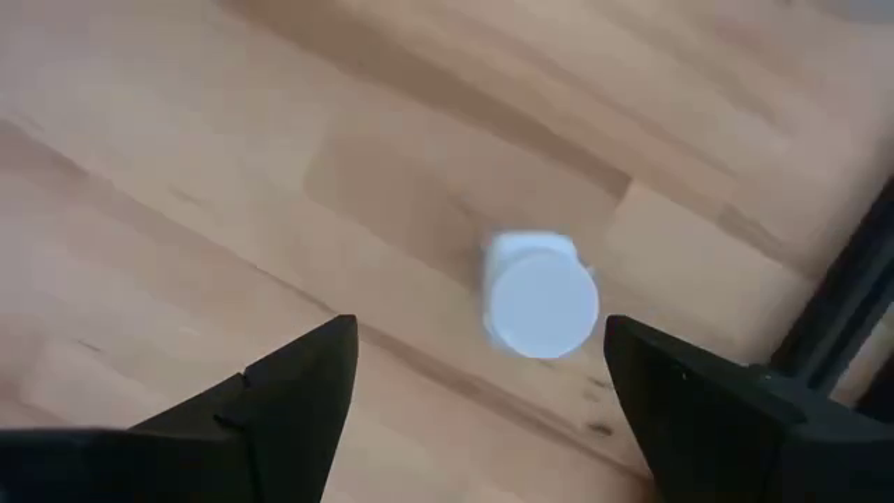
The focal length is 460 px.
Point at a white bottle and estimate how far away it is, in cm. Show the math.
Location: (541, 296)
Edges: (482, 294), (597, 294)
Size in the image = 597 − 482 = 115 px
Real size ≈ 4.1 cm
Depth = focal length × real size ÷ size in the image = 460 × 4.1 ÷ 115 = 16.4 cm
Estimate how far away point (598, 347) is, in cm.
24.9
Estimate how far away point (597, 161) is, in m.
0.240
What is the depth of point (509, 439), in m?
0.254
